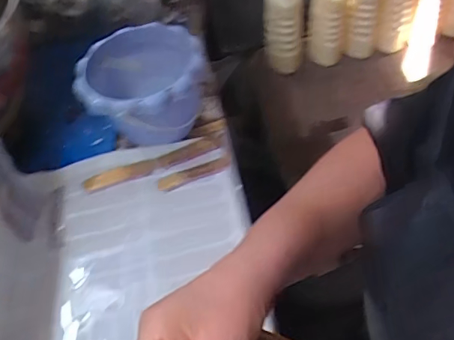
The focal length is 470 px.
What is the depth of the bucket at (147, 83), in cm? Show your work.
Edge pixels: (73, 81), (204, 80)
Real span: about 17.5 cm
Apparent span = sqrt((204 - 73)^2 + (81 - 80)^2) = 131 px
Depth = focal length * real span / apparent span = 470 * 17.5 / 131 = 62.8 cm
